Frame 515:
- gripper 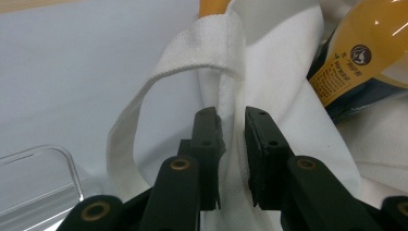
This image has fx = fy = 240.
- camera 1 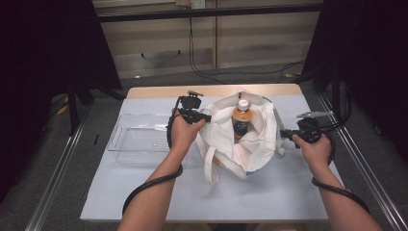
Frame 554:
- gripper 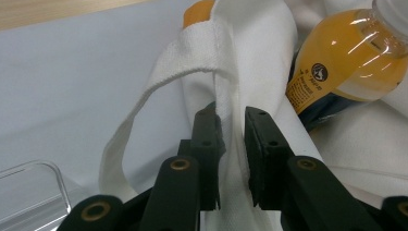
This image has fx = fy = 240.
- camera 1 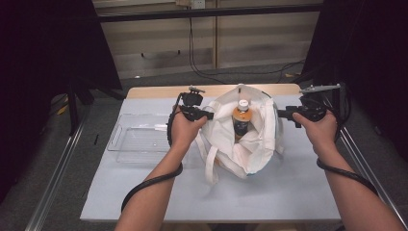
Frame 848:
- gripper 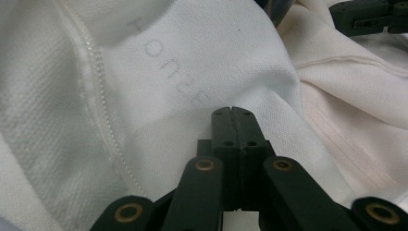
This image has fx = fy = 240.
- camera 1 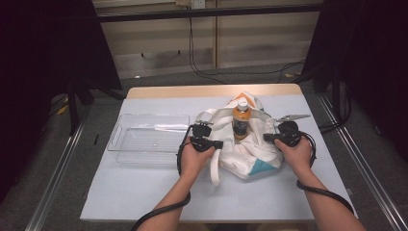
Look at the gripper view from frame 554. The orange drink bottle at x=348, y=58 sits 125 millimeters from the camera.
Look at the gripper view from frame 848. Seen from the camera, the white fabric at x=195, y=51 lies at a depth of 107 millimeters.
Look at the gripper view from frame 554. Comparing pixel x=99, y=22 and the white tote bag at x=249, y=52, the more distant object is pixel x=99, y=22.
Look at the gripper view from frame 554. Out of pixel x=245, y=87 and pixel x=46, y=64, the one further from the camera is pixel x=46, y=64.
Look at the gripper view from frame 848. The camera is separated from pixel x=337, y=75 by 133 millimeters.
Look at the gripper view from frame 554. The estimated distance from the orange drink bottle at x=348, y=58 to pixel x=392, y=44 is 20 millimeters.
